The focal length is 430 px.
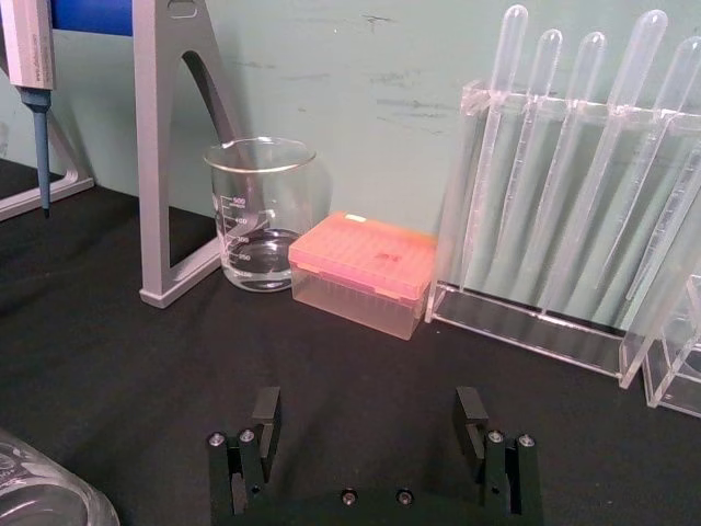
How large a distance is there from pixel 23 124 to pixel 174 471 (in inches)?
23.57

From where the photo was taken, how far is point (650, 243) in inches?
12.60

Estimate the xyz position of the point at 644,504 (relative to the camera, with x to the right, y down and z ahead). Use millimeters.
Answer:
(162, 132, 233)

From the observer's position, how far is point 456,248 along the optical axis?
382 mm

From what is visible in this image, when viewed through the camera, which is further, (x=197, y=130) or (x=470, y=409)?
(x=197, y=130)

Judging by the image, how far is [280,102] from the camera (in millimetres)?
404

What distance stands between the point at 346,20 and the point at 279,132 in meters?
0.12

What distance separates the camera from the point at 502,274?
38.2cm

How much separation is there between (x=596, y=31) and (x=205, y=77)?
286mm

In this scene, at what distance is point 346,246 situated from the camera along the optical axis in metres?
0.36

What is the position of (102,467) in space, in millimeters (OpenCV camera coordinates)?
(-139, 115, 242)

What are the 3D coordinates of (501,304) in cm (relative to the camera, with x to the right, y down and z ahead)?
(13.7, 3.6, 38.4)

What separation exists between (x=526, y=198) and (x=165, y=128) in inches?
11.15

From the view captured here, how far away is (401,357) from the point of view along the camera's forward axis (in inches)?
12.75

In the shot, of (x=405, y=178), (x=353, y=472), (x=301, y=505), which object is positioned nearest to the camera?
(x=301, y=505)

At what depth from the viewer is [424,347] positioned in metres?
0.33

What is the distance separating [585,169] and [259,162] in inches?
10.56

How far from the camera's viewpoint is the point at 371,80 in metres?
0.36

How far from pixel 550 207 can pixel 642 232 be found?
0.07 metres

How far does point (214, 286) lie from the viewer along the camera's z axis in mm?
393

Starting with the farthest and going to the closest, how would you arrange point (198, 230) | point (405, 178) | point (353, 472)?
1. point (198, 230)
2. point (405, 178)
3. point (353, 472)

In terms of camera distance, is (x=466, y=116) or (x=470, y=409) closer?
(x=470, y=409)

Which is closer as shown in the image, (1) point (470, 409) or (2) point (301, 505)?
(2) point (301, 505)
